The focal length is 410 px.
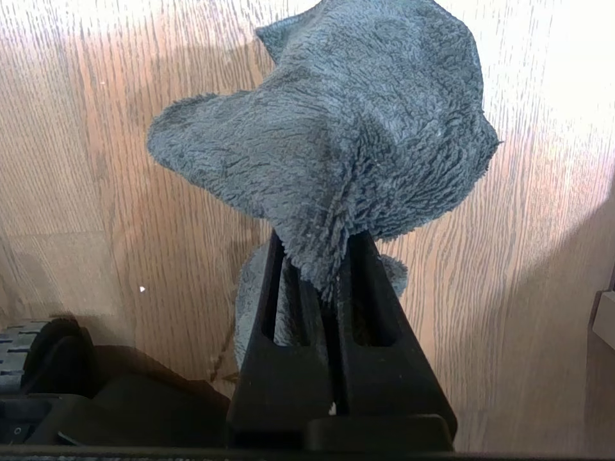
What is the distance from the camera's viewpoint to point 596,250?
536 millimetres

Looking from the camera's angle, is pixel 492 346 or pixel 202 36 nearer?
pixel 202 36

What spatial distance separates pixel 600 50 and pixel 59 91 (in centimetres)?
58.6

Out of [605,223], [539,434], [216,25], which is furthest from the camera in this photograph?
[539,434]

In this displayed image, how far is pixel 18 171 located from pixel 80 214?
8.5 centimetres

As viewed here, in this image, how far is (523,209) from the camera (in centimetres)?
51.4

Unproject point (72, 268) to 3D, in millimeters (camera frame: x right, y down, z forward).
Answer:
(-305, 50, 520)

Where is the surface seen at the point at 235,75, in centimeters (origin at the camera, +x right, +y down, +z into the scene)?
(-7.7, -16.5, 43.8)

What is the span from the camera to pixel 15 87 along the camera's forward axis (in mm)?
437

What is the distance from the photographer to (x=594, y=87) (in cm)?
46.7

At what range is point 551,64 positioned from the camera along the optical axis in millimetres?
455

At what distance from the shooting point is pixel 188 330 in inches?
21.89

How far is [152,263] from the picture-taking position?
519mm

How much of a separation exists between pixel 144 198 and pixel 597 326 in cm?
61.6

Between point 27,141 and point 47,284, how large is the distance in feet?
0.62

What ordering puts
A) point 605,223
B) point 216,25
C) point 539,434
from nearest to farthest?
point 216,25 < point 605,223 < point 539,434

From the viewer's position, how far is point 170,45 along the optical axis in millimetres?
425

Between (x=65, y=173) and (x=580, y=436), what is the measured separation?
819 millimetres

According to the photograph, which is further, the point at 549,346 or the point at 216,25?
the point at 549,346

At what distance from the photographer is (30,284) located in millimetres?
526

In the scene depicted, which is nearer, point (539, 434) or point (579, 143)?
point (579, 143)

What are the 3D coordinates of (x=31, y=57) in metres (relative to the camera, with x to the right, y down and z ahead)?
(-0.296, -0.186, 0.426)

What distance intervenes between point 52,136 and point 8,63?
84 mm
